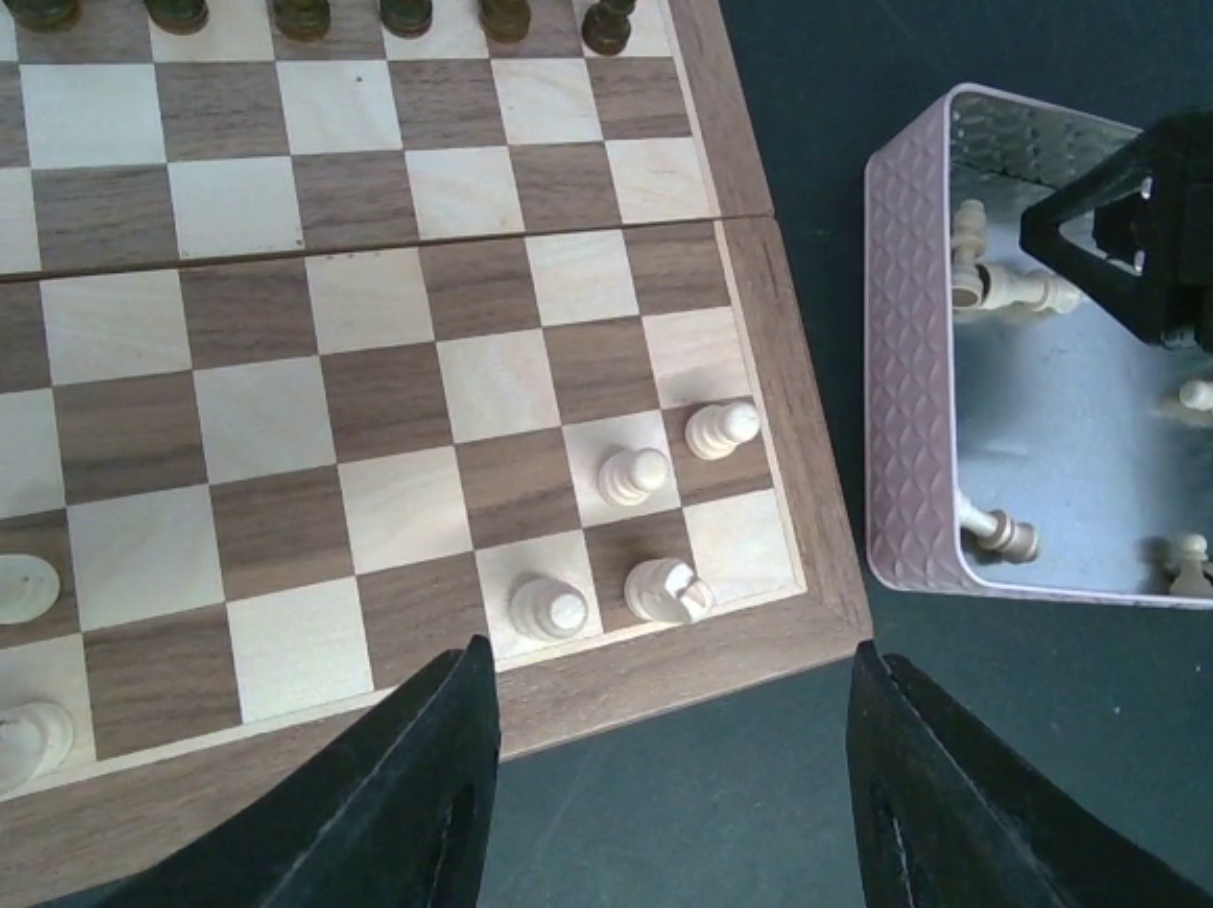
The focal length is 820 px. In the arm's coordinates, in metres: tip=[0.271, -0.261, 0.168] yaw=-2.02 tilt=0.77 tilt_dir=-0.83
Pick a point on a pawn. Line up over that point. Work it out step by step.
Pawn: at (606, 30)
Spot straight below the gripper: (509, 655)
Gap right in the image ≈ 0.017 m
Gap up in the image ≈ 0.189 m
Image right, in the arm's axes = (cos(yaw), sin(yaw)) = (cos(-2.02), sin(-2.02)) = (-0.434, -0.901)
Image up, in the arm's axes = (-sin(yaw), cos(yaw)) = (0.901, -0.434)
Move = gap right * image right + gap up * image up = 0.017 * (-0.434, -0.901) + 0.189 * (0.901, -0.434) = (0.163, -0.097) m
Target = tip + move = (0.271, -0.261) + (0.163, -0.097) = (0.434, -0.358) m
Distance to move = sqrt(0.163^2 + (-0.097)^2) = 0.190 m
Already lined up (within 0.02 m)? 0.190 >= 0.02, so no
